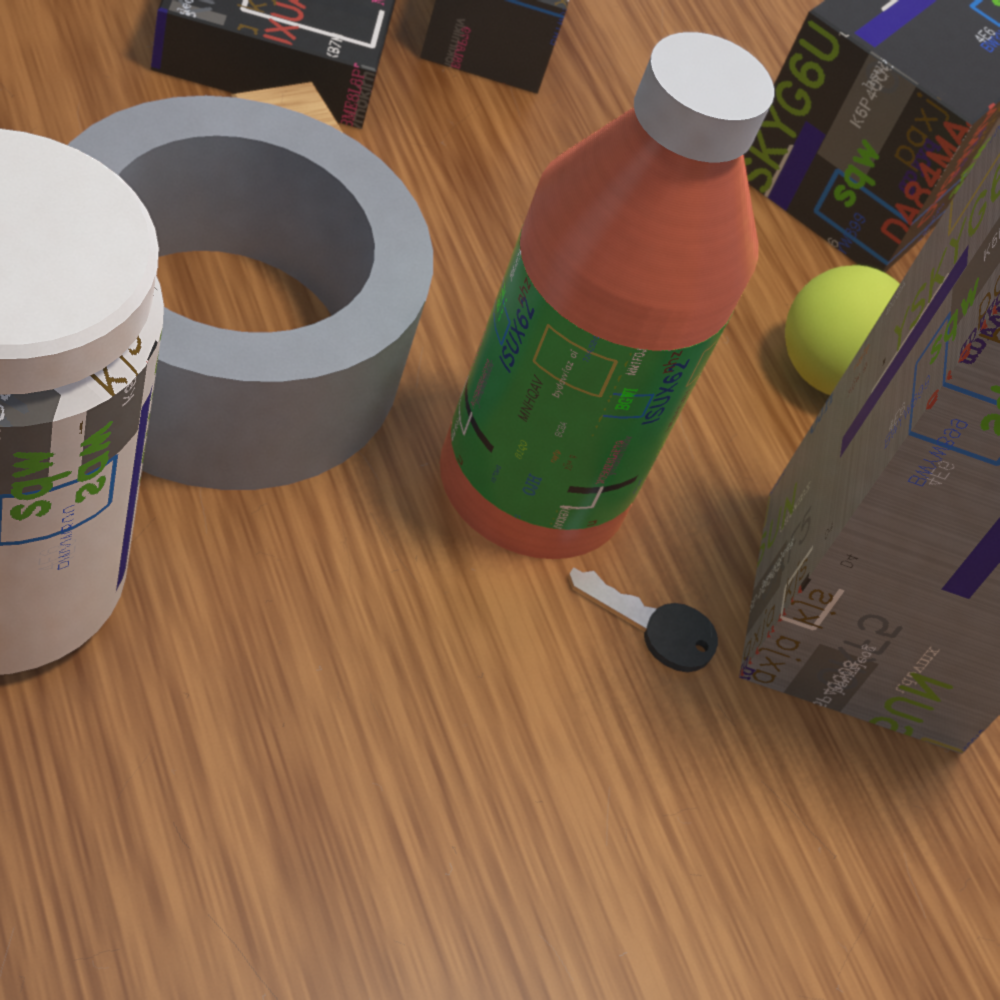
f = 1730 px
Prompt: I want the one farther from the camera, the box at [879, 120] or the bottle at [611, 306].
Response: The box.

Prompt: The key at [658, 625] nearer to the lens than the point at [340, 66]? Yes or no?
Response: Yes.

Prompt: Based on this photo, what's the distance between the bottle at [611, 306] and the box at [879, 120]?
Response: 20.2 cm.

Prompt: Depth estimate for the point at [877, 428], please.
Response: 43.6 cm.

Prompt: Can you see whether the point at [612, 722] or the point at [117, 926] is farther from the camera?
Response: The point at [612, 722].

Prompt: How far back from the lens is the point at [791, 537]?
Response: 48.8 cm.

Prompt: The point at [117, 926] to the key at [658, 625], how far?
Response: 17.4 cm.

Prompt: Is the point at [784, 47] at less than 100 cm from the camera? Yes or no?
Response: Yes.

